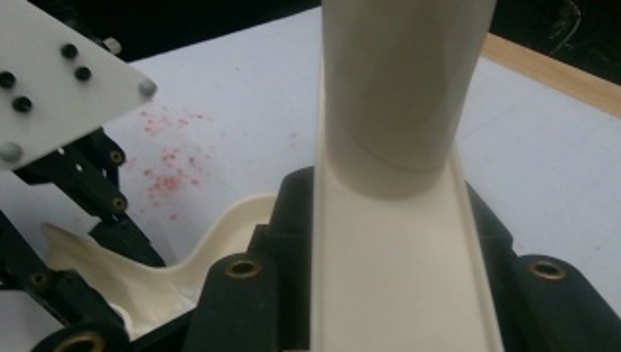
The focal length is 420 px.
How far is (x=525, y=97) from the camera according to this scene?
0.363m

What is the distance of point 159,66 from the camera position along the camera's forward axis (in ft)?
1.342

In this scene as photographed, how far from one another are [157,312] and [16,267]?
0.069 metres

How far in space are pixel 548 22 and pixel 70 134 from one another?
1.921 metres

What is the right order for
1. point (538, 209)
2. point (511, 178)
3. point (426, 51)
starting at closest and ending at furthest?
point (426, 51) → point (538, 209) → point (511, 178)

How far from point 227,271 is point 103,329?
2.0 cm

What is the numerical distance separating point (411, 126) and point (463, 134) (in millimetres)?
270

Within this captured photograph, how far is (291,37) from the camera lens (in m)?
0.457

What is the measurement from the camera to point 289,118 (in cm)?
34.2

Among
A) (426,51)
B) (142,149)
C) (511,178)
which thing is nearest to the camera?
(426,51)

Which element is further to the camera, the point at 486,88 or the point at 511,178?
the point at 486,88

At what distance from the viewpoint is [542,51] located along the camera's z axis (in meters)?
1.672

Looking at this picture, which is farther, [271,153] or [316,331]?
[271,153]

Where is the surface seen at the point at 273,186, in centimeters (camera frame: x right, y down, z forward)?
(-2.4, 0.7, 28.4)

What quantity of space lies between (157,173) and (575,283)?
0.276 meters

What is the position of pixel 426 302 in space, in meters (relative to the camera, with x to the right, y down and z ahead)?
(0.020, 0.021, 0.069)

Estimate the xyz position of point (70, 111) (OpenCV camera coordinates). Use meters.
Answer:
(-0.072, -0.019, 0.132)

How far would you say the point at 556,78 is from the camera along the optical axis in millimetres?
422

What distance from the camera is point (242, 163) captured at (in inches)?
11.91

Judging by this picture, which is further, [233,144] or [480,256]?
[233,144]

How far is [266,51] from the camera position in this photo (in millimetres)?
434

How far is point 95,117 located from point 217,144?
0.184 metres

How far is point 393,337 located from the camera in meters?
0.065
